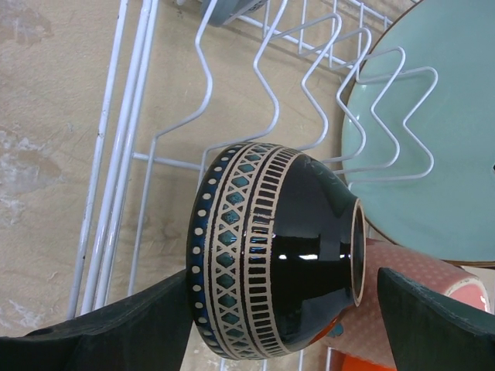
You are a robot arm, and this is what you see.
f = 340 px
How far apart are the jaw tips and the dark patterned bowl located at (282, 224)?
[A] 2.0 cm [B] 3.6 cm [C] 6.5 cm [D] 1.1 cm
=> B
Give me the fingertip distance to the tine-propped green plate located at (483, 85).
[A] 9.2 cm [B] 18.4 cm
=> B
